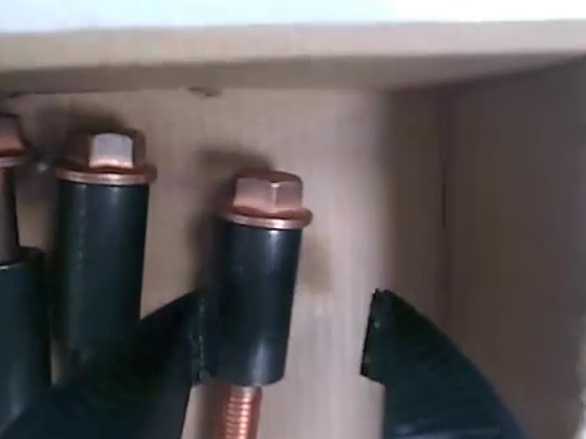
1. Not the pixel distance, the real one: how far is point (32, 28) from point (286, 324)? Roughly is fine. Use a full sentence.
Measured in 3D, the distance from point (32, 28) to point (286, 324) is 8 cm.
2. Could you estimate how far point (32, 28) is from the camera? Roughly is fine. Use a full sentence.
The camera is separated from point (32, 28) by 12 cm.
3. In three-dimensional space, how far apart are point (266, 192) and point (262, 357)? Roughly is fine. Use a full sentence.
The vector from point (266, 192) to point (262, 357) has a length of 3 cm.
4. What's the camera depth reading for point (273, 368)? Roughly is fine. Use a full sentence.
Point (273, 368) sits 12 cm from the camera.
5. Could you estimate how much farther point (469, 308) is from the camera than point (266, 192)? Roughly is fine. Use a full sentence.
Behind point (266, 192), at a greater camera distance, sits point (469, 308), by 2 cm.
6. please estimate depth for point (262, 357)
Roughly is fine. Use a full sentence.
From where the picture was taken, point (262, 357) is about 12 cm away.
